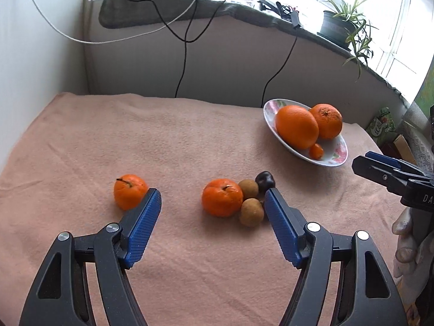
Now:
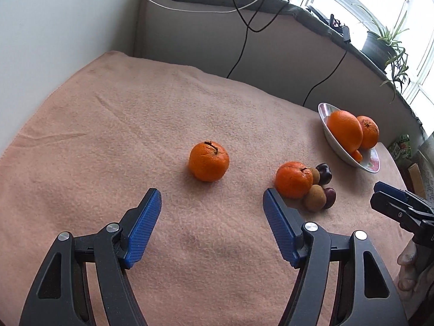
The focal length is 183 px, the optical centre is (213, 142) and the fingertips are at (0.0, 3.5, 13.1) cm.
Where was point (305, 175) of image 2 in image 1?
[227, 194]
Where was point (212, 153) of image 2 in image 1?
[127, 186]
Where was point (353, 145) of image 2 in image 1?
[308, 140]
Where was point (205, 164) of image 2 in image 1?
[123, 197]
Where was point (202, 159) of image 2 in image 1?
[119, 193]
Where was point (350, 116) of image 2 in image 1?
[299, 110]
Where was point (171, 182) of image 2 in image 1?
[102, 214]
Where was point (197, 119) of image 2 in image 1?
[128, 150]
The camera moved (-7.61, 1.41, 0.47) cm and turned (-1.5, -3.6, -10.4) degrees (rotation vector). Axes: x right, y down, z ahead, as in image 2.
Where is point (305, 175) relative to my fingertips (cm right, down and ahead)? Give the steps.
Match in image 1: (227, 194)
Lens distortion: too large to triangulate
Depth ~ 16.4 cm
Right of the camera ~ 9.2 cm
Down from the camera ~ 3.3 cm
From the fingertips = (right, down, depth) - fingertips = (9.2, 3.3, 16.4) - (0.0, 3.5, 13.1) = (9.2, -0.2, 3.3) cm
Would closing now pinch that exact spot? no
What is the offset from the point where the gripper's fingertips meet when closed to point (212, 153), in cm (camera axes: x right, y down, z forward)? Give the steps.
Match in image 1: (127, 186)
Lens distortion: too large to triangulate
Depth ~ 15.6 cm
Right of the camera = (x - centre x) * depth / focal length = (212 - 213) * 15.6 / 183 = -0.1 cm
Down from the camera = (y - centre y) * depth / focal length = (153 - 142) * 15.6 / 183 = 0.9 cm
From the fingertips = (right, down, depth) - fingertips = (-0.1, 0.9, 15.6) - (0.0, 3.5, 13.1) = (-0.1, -2.6, 2.5) cm
Would closing now pinch that exact spot? no
